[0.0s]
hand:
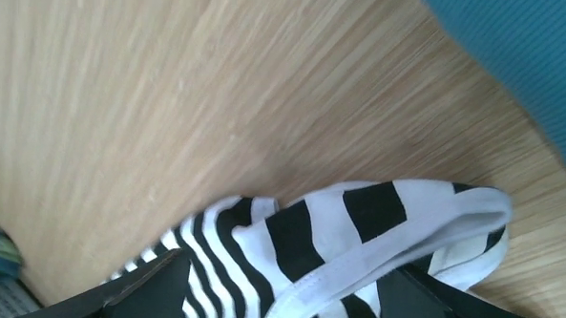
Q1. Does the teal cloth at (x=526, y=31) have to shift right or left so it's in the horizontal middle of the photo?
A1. left

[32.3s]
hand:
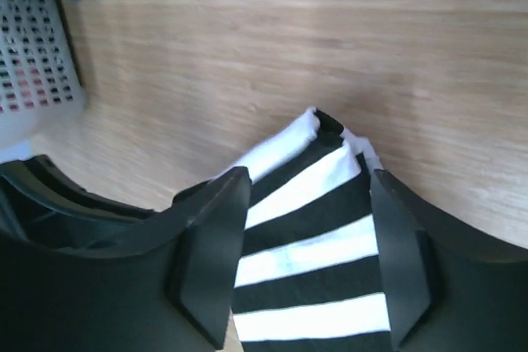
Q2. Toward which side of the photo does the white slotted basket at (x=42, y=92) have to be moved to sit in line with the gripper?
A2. right

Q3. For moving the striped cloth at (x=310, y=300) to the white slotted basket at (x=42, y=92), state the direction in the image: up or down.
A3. up

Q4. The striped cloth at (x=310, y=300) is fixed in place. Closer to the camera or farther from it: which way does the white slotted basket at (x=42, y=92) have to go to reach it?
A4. closer

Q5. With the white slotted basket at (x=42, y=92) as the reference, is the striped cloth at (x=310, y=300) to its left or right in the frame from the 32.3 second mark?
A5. right

